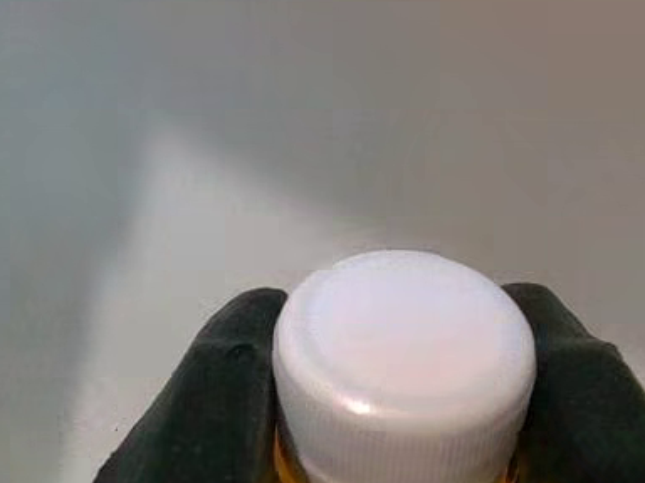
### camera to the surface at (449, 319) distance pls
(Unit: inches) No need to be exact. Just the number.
3

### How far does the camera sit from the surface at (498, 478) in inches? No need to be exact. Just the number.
3

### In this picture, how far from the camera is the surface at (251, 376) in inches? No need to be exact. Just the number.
3

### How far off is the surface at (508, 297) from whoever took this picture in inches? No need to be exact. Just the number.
3

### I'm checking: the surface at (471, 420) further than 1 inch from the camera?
yes

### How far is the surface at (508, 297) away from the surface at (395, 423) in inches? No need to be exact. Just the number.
1

